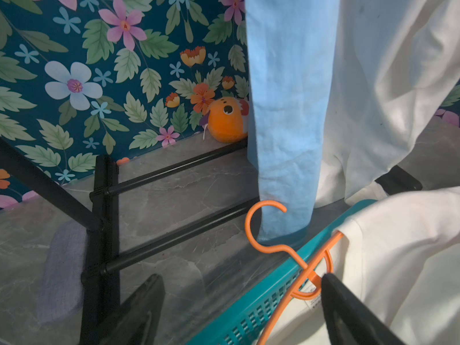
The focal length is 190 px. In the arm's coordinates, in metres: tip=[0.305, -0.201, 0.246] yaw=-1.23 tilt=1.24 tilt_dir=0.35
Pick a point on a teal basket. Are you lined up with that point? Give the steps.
Teal basket: pixel (236, 328)
Spot straight below the gripper: (252, 328)
Gap right in the image ~ -0.013 m
Gap up in the image ~ -0.002 m
Image right, in the arm's axes = (cos(yaw), sin(yaw)) = (cos(-1.23), sin(-1.23)) = (0.334, -0.942)
Image up, in the arm's axes = (-sin(yaw), cos(yaw)) = (0.942, 0.334)
Move = gap right * image right + gap up * image up = -0.013 * (0.334, -0.942) + (-0.002) * (0.942, 0.334) = (-0.006, 0.012) m
Target = tip + move = (0.305, -0.201) + (-0.006, 0.012) = (0.299, -0.189) m
Distance to move = sqrt((-0.006)**2 + 0.012**2) = 0.013 m
Lined up (within 0.02 m)? 0.013 < 0.02, so yes
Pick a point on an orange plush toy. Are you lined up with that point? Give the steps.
Orange plush toy: pixel (224, 120)
Spot straight below the gripper: (252, 328)
Gap right in the image ~ -0.051 m
Gap up in the image ~ 0.360 m
Image right, in the arm's axes = (cos(yaw), sin(yaw)) = (cos(-1.23), sin(-1.23)) = (0.334, -0.942)
Image up, in the arm's axes = (-sin(yaw), cos(yaw)) = (0.942, 0.334)
Move = gap right * image right + gap up * image up = -0.051 * (0.334, -0.942) + 0.360 * (0.942, 0.334) = (0.322, 0.168) m
Target = tip + move = (0.305, -0.201) + (0.322, 0.168) = (0.627, -0.033) m
Distance to move = sqrt(0.322**2 + 0.168**2) = 0.363 m
Lined up (within 0.02 m)? 0.363 >= 0.02, so no
